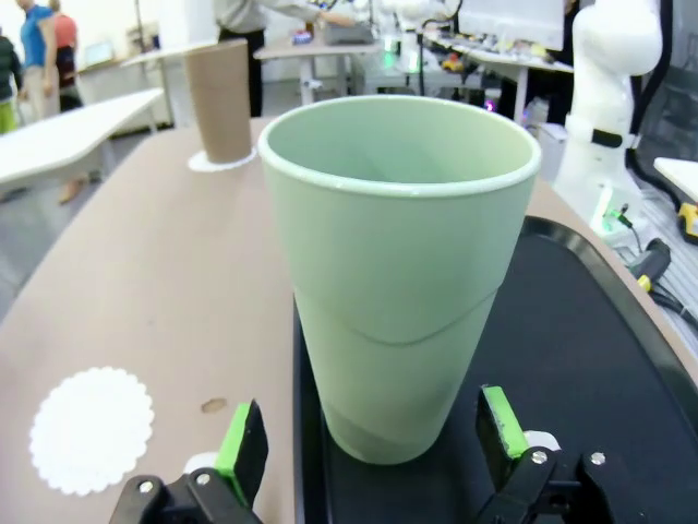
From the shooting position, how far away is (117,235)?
1.241 feet

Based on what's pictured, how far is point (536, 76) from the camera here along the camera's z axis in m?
2.156

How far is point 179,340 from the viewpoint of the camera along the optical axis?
26.1 centimetres

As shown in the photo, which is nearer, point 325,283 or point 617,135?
point 325,283

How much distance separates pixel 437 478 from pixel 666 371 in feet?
0.608

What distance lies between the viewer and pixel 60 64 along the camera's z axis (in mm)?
2881

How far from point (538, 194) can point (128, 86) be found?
12.812ft

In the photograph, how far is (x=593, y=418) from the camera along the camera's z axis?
19.6 cm

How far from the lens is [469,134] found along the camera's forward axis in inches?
5.45

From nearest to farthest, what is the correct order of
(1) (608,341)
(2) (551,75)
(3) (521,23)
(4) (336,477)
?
(4) (336,477) → (1) (608,341) → (3) (521,23) → (2) (551,75)

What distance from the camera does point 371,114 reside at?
0.146 meters

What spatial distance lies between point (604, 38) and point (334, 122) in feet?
1.797

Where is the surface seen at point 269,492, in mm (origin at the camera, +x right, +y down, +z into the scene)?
(-40, 114, 178)

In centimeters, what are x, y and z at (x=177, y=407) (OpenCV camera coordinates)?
(-10.5, 8.5, 21.8)

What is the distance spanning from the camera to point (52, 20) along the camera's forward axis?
1813 mm

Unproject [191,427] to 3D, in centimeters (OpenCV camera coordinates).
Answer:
(-9.1, 9.2, 20.7)

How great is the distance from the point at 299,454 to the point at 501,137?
16.7 centimetres

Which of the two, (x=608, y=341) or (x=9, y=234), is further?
(x=9, y=234)

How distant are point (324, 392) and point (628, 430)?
187 mm

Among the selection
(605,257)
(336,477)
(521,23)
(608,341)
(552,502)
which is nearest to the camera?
(552,502)

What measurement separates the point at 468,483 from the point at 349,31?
79.54 inches

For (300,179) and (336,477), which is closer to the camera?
(300,179)

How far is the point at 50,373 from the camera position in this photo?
23.1cm
